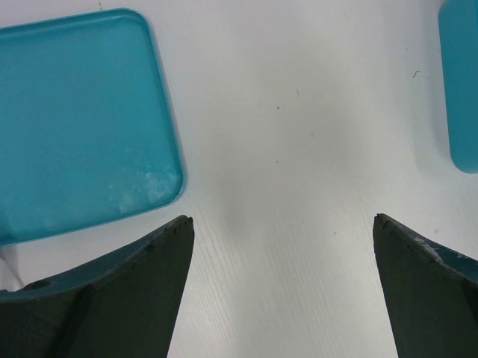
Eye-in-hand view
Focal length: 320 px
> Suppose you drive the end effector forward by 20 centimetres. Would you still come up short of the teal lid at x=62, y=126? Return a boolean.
False
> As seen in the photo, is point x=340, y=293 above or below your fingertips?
In the photo, point x=340, y=293 is below the fingertips.
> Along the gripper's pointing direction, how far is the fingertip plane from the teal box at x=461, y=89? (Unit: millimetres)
Still 172 millimetres.
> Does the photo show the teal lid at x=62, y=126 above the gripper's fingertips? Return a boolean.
True.
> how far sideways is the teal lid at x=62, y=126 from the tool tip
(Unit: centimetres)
For the teal lid at x=62, y=126: 20.1 centimetres to the left.
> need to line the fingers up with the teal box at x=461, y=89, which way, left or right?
I'd say right.
